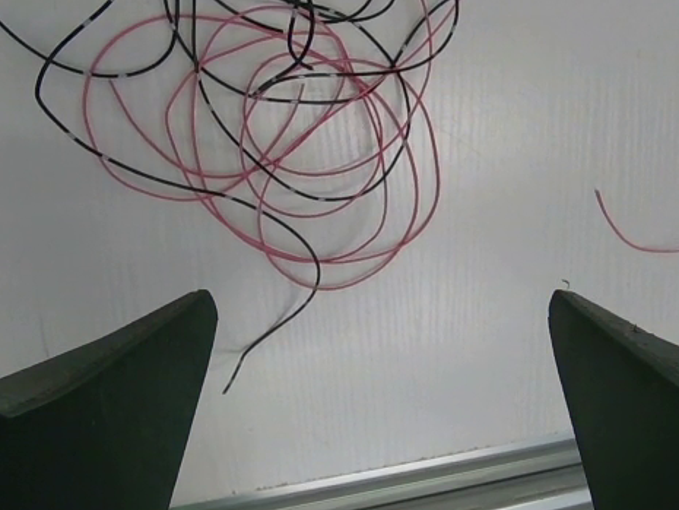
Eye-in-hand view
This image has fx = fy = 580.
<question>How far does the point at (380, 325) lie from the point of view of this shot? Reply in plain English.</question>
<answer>Looking through the camera, the point at (380, 325) is about 285 millimeters away.</answer>
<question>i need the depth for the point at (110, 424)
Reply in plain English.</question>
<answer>The point at (110, 424) lies at roughly 99 millimeters from the camera.</answer>
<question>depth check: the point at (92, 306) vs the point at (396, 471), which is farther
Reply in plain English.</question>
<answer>Comparing the point at (92, 306) with the point at (396, 471), the object at greater depth is the point at (396, 471).</answer>
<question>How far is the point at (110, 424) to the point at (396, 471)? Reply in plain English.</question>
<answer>The straight-line distance between the point at (110, 424) and the point at (396, 471) is 236 millimeters.</answer>
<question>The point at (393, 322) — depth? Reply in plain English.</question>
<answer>The photo places the point at (393, 322) at a depth of 286 millimeters.</answer>
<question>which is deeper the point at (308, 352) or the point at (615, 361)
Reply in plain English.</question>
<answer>Given the point at (308, 352) and the point at (615, 361), the farther one from the lens is the point at (308, 352).</answer>
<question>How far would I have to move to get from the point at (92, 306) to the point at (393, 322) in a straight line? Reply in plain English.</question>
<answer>A straight line from the point at (92, 306) to the point at (393, 322) would be 137 millimeters long.</answer>
